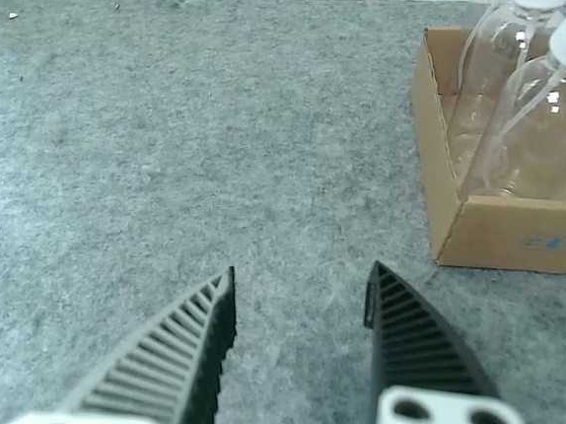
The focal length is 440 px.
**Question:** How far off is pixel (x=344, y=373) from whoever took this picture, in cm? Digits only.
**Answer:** 18.9

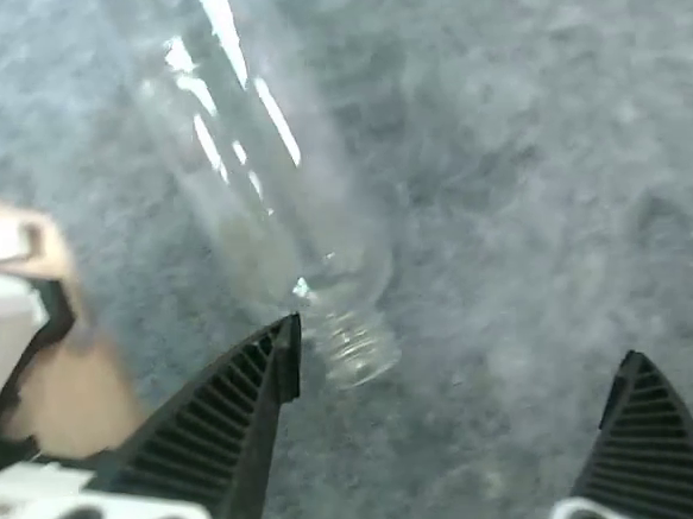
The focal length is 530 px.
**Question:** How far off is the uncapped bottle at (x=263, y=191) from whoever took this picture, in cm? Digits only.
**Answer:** 15.6

